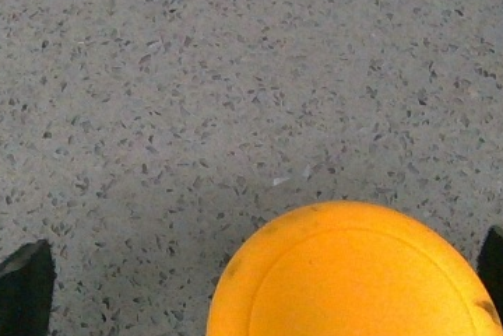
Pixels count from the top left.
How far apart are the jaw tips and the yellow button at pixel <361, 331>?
about 3.2cm
